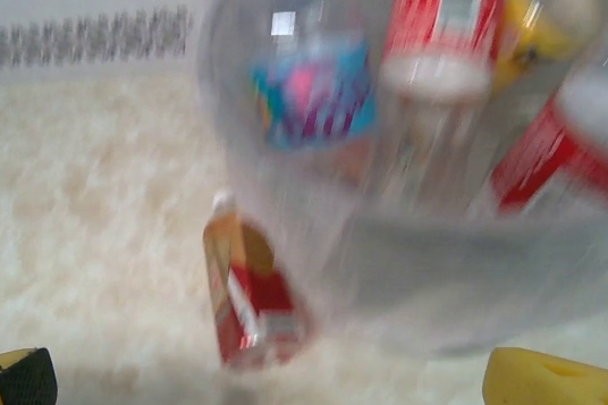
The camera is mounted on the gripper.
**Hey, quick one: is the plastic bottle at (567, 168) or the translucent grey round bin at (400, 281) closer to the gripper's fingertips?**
The translucent grey round bin.

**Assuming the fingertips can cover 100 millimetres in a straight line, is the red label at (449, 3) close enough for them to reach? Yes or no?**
No.

